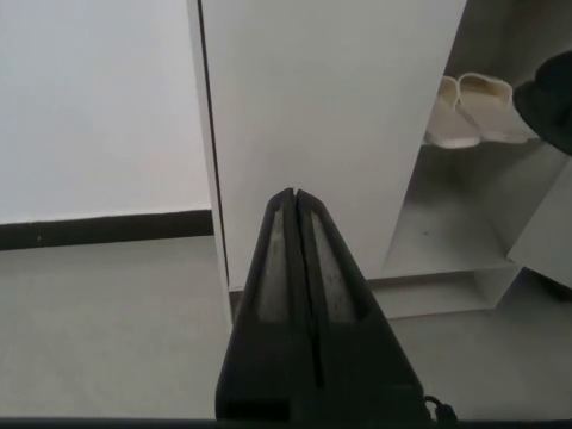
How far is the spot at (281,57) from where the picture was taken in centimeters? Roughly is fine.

38 cm

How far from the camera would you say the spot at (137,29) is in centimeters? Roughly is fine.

60 cm

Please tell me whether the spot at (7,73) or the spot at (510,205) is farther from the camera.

The spot at (510,205)

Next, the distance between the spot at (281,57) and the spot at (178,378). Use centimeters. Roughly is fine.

55 cm

